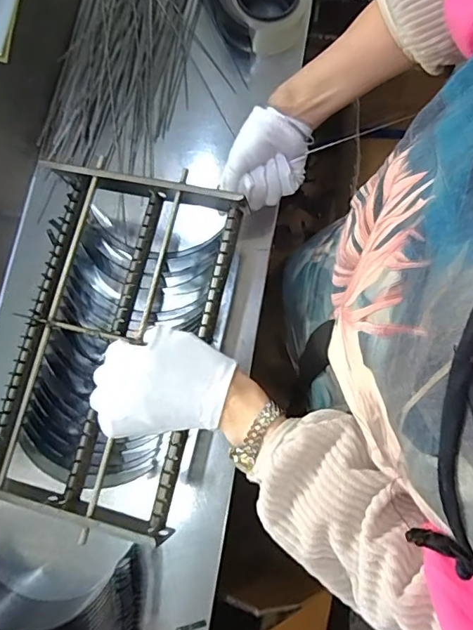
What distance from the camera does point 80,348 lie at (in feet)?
1.69

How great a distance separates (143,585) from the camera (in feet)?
1.80

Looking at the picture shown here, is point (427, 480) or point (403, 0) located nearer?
point (427, 480)

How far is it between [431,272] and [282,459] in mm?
208

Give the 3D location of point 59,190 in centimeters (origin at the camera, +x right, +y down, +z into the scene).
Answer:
(-21.3, -15.1, 59.4)

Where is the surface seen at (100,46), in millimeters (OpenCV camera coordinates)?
(-172, -340, 607)

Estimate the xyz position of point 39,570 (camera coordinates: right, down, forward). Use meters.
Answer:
(-0.203, 0.262, 0.541)

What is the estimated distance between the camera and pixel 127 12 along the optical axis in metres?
0.62

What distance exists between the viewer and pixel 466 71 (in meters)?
0.20

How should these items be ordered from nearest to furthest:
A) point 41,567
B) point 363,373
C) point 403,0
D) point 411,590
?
point 363,373 < point 411,590 < point 403,0 < point 41,567

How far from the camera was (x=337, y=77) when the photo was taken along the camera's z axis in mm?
452

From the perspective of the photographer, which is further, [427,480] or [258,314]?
[258,314]

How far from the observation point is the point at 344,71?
0.45m

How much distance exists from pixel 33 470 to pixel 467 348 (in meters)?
0.45

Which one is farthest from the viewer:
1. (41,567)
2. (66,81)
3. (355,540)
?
(66,81)

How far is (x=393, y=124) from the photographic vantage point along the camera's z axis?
1.20 meters

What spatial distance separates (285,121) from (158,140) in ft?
0.63

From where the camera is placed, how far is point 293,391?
129.5cm

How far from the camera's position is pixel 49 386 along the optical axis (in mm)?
508

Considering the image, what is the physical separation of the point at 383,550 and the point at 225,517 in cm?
27.2

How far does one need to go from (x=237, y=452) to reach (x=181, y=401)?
61 mm

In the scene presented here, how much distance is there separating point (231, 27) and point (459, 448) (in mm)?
576

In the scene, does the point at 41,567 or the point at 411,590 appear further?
the point at 41,567
